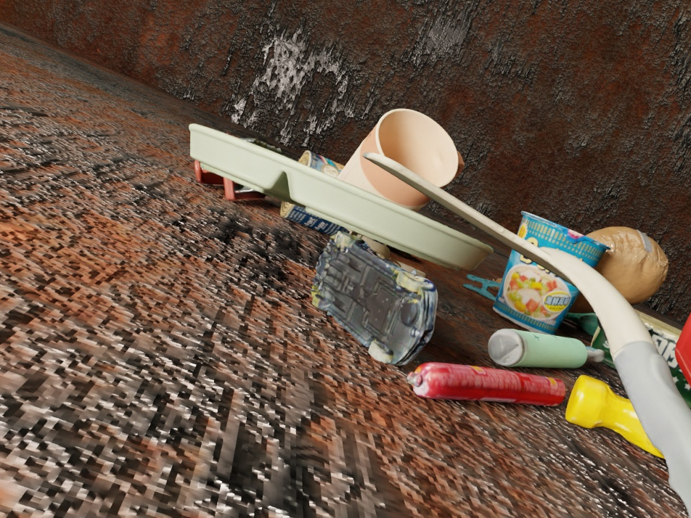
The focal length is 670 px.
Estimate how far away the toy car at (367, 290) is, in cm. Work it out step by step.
Edges: (315, 266), (431, 336)
Actual size across the line of sight ~ 7.6 cm
Size in the image = sqrt((431 - 315)**2 + (336 - 266)**2) = 135 px
Depth = focal length * actual size / size in the image = 670 * 7.6 / 135 = 37.7 cm
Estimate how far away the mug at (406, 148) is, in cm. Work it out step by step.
Edges: (432, 119), (374, 194)
Actual size across the line of sight ~ 9.0 cm
Size in the image = sqrt((432 - 374)**2 + (194 - 119)**2) = 95 px
Depth = focal length * actual size / size in the image = 670 * 9.0 / 95 = 63.5 cm
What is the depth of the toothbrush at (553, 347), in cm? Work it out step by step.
Edges: (487, 348), (603, 351)
Actual size across the line of sight ~ 9.5 cm
Size in the image = sqrt((603 - 487)**2 + (351 - 348)**2) = 116 px
Depth = focal length * actual size / size in the image = 670 * 9.5 / 116 = 54.9 cm
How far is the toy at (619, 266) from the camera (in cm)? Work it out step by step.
Edges: (570, 311), (662, 249)
Actual size across the line of sight ~ 13.7 cm
Size in the image = sqrt((662 - 570)**2 + (311 - 249)**2) = 111 px
Depth = focal length * actual size / size in the image = 670 * 13.7 / 111 = 82.7 cm
